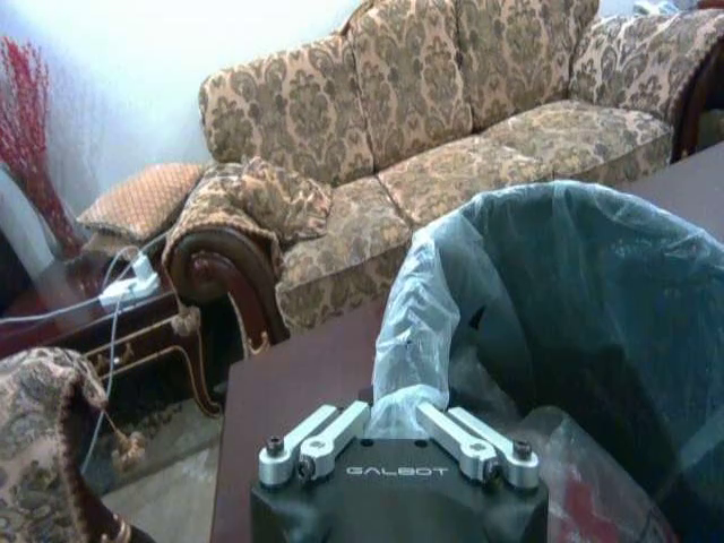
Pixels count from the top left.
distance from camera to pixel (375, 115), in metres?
~1.86 metres
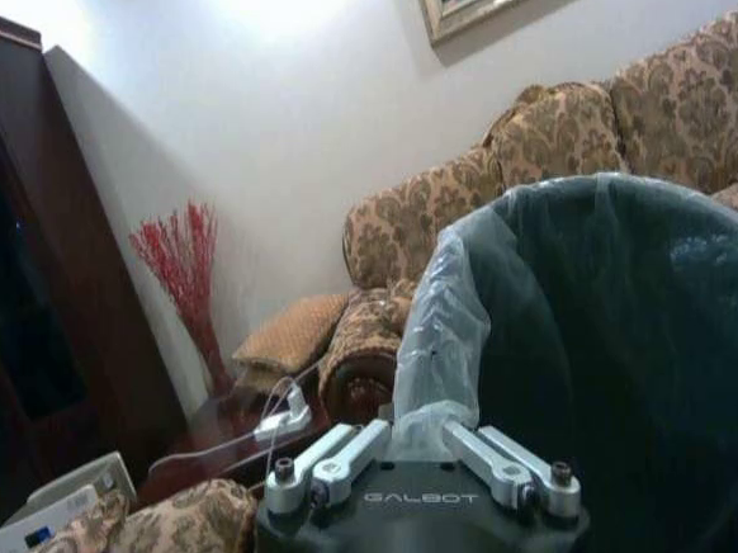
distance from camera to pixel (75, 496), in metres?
~1.65 metres
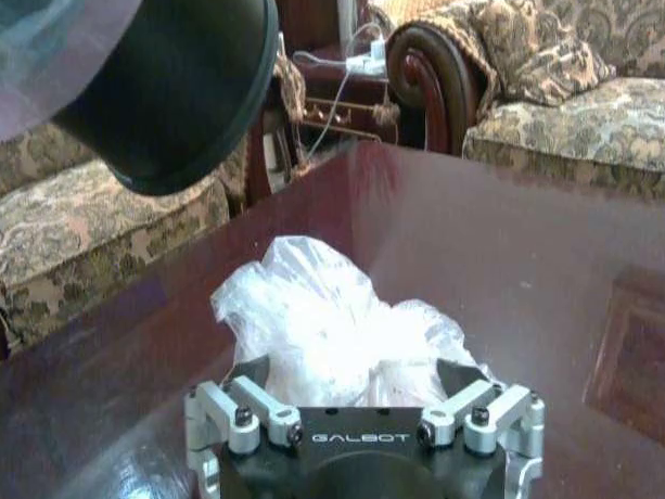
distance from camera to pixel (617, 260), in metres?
~0.46 metres
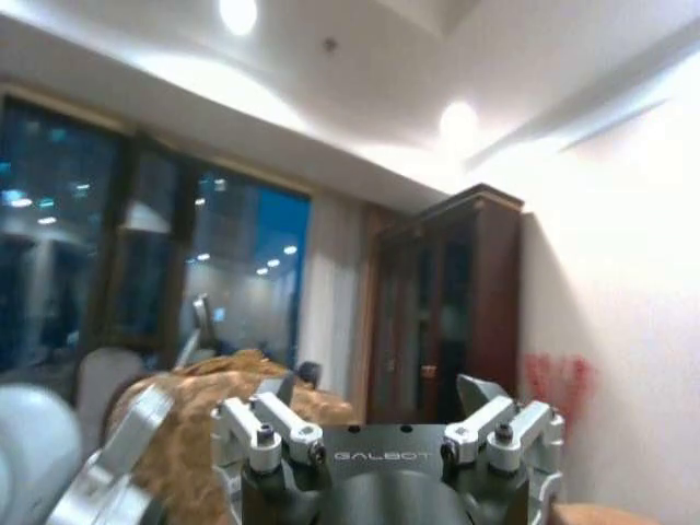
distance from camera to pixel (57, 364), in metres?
~2.36 metres
